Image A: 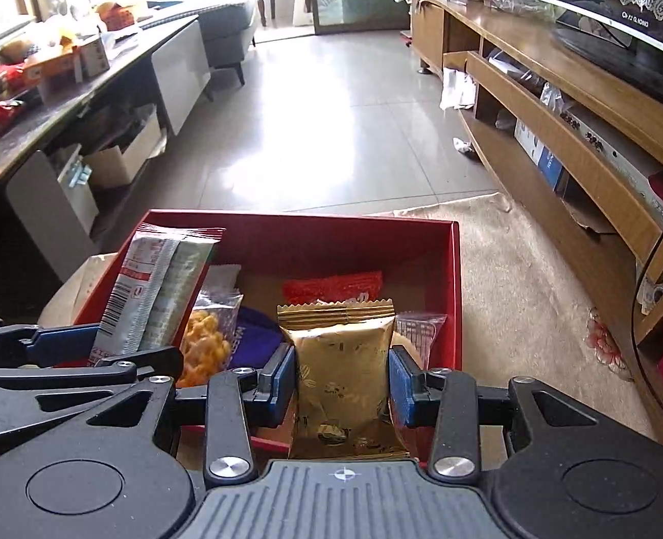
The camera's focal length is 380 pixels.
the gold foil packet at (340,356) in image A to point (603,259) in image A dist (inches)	22.9
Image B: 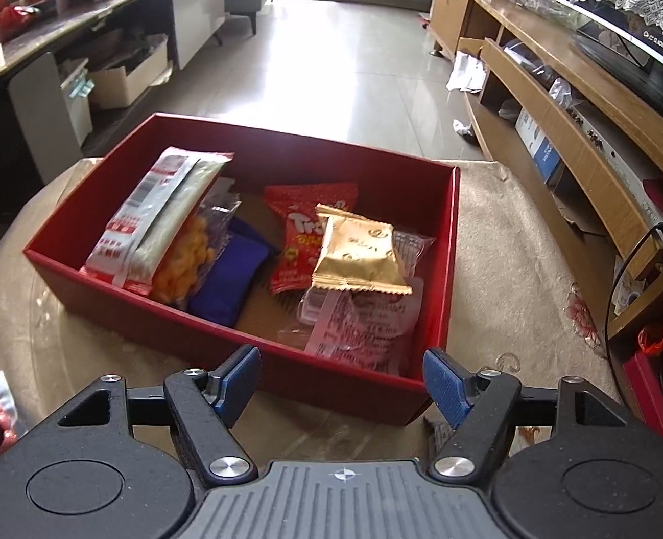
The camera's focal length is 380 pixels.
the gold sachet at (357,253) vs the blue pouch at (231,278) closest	gold sachet
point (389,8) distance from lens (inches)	78.6
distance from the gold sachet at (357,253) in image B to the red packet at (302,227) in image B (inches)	3.5
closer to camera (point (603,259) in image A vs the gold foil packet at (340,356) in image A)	gold foil packet at (340,356) in image A
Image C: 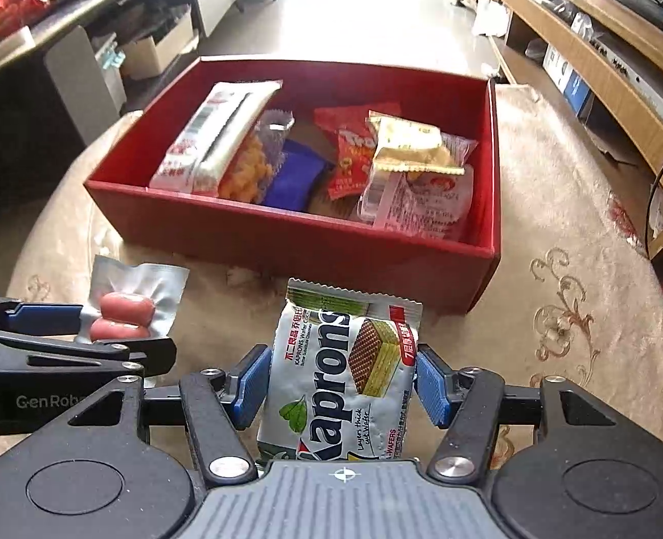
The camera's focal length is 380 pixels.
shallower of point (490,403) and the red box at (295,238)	point (490,403)
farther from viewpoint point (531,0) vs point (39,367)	point (531,0)
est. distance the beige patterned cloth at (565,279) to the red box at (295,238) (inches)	7.5
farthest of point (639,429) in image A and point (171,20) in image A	point (171,20) in image A
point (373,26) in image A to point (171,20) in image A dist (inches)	57.8
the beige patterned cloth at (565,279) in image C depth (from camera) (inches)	9.3
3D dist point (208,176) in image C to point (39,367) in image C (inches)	6.4
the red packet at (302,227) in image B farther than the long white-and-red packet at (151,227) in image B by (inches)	2.2
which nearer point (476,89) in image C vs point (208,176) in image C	point (208,176) in image C
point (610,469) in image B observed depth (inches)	1.8
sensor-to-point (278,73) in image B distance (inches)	45.5
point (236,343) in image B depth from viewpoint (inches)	7.0
